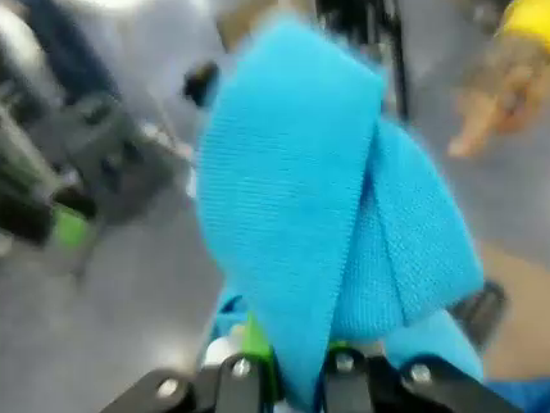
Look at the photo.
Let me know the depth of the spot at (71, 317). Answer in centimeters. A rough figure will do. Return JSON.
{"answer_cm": 166}
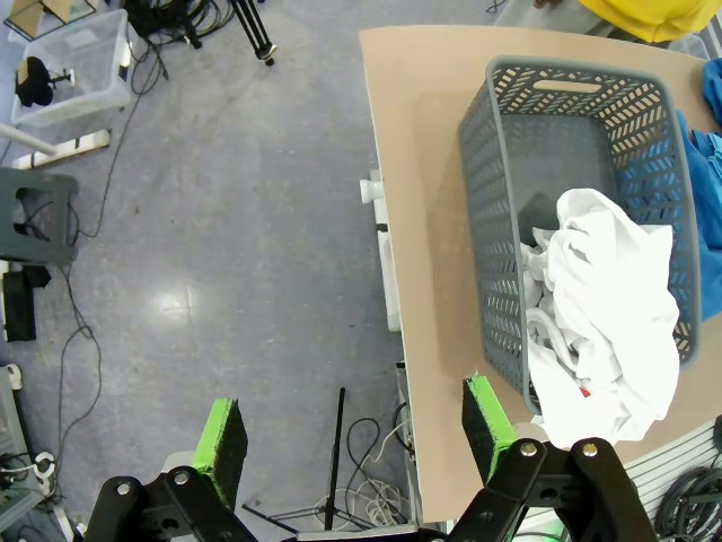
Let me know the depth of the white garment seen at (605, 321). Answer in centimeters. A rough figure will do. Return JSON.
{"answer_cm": 28}
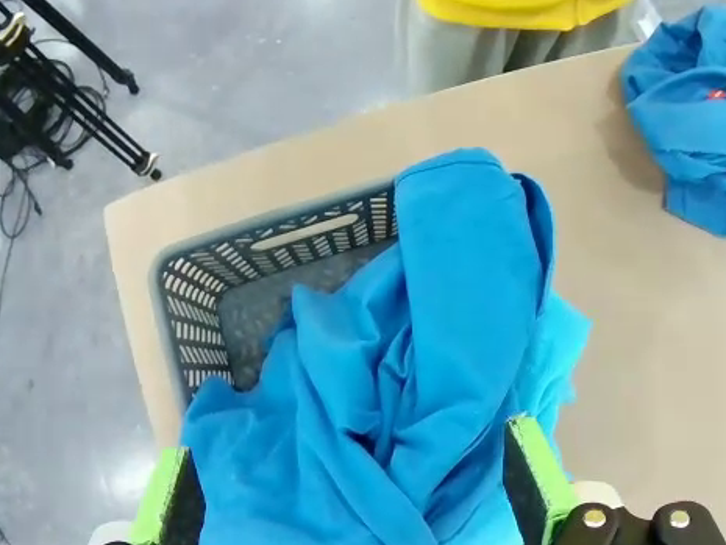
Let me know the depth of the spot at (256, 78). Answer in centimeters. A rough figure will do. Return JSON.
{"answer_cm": 151}
